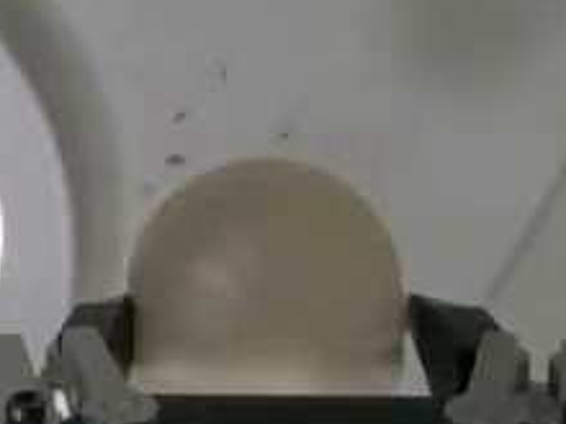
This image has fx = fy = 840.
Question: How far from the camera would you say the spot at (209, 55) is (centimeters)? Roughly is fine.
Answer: The spot at (209, 55) sits about 44cm away.

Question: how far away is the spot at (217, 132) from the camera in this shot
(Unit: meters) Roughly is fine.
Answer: That's 0.45m.

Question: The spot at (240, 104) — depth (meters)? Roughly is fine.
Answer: Around 0.45m.

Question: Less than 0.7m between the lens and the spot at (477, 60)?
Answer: Yes.

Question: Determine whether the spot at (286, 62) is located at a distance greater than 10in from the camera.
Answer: Yes.

